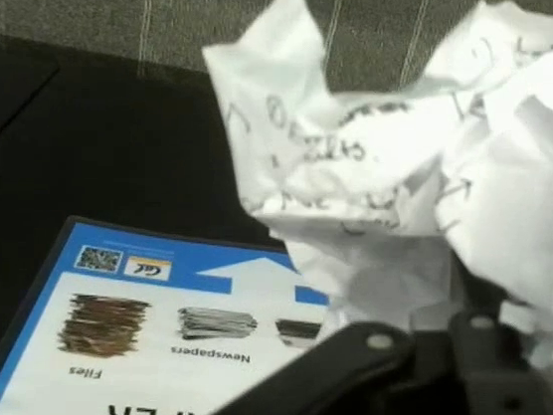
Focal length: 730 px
The camera is separated from the spot at pixel <50, 18> by 90.6 centimetres.
Between the spot at pixel <540, 254> and the spot at pixel <543, 7>, the one that comes first in depth is the spot at pixel <540, 254>.
Along the camera's viewing axis, the spot at pixel <53, 334> is 44.8 centimetres out.
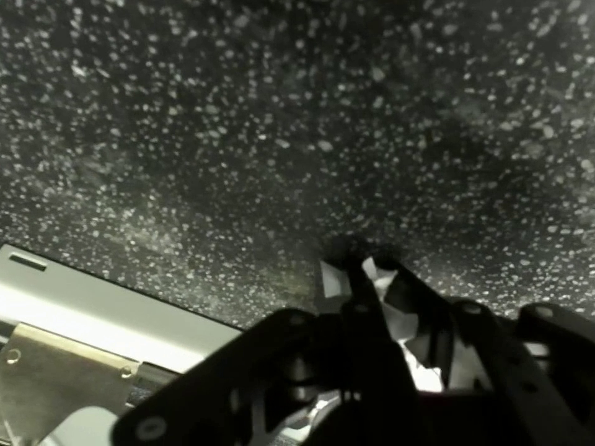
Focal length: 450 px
The camera is separated from the spot at pixel <462, 225> by 14.6 centimetres.
Between the spot at pixel <126, 90> and the spot at pixel <78, 329>, the one that comes first in depth is the spot at pixel <126, 90>.
Along the camera's viewing axis, the spot at pixel <147, 154> is 14.4 centimetres out.
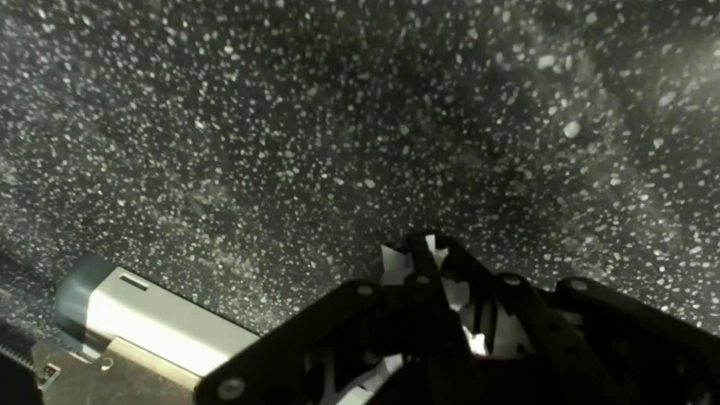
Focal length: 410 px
The camera is separated from the spot at pixel <18, 165> by 19.8 centimetres.
Between the spot at pixel <19, 266> and the spot at pixel <125, 124>, the one that comes first in depth is the spot at pixel <125, 124>.
Along the camera's viewing axis, the spot at pixel <196, 80> is 15.1 centimetres out.
